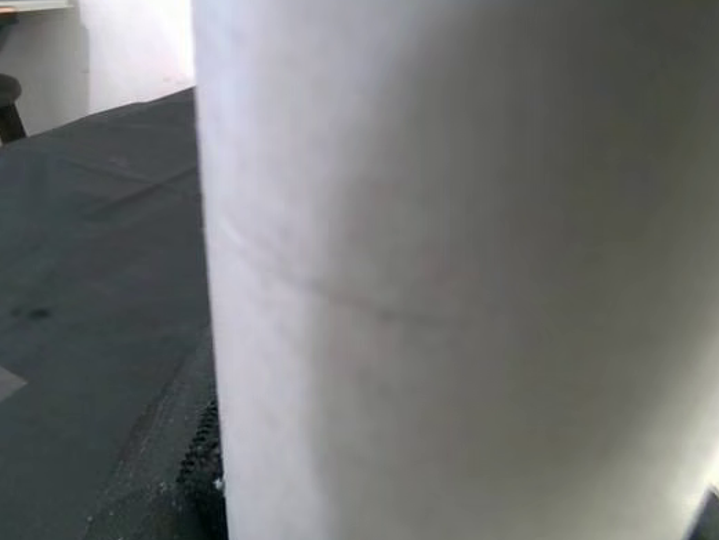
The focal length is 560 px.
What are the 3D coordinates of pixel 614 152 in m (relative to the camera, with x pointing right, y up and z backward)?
(0.020, 0.009, -0.045)

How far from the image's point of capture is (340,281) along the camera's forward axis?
0.050m

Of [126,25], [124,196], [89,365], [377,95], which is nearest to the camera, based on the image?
[377,95]

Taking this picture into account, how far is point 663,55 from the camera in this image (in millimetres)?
43

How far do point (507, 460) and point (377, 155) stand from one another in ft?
0.110

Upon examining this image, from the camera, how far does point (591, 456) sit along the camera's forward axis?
0.191 feet

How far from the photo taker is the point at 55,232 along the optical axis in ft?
1.276

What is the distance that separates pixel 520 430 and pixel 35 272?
1.186 feet

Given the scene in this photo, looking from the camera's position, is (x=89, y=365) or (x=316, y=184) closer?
(x=316, y=184)

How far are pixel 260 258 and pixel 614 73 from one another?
34 mm

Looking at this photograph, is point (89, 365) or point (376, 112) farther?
point (89, 365)

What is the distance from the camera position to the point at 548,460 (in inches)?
2.27

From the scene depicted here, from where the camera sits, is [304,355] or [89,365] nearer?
[304,355]

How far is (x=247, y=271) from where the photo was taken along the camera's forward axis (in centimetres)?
5.5

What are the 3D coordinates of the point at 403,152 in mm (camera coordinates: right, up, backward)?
(4, 9, -45)

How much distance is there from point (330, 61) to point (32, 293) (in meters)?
0.341

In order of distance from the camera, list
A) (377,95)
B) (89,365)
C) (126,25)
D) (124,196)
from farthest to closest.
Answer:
(126,25) > (124,196) > (89,365) > (377,95)

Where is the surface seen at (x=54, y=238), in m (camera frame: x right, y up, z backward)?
(-0.216, 0.022, -0.381)

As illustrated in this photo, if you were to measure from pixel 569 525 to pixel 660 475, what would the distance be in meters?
0.011

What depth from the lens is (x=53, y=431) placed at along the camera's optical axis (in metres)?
0.240

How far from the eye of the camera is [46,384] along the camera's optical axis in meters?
0.263

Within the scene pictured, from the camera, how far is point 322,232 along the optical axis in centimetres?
4.9

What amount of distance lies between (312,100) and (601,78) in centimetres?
2.2
